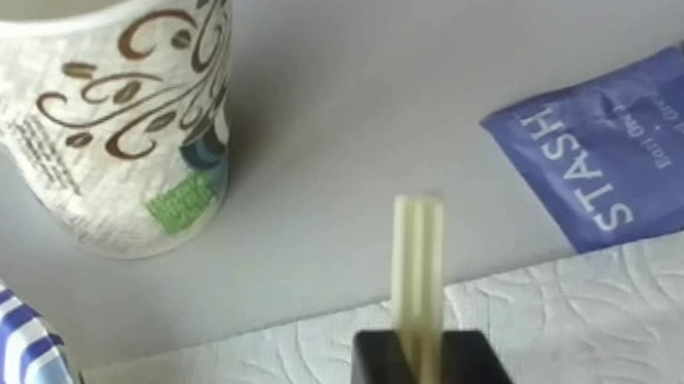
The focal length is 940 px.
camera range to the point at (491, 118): 32 cm
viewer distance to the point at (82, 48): 20 cm
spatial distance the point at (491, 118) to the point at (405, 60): 4 cm
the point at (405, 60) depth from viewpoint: 33 cm
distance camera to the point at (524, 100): 32 cm
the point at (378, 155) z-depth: 31 cm
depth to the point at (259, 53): 34 cm
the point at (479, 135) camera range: 32 cm
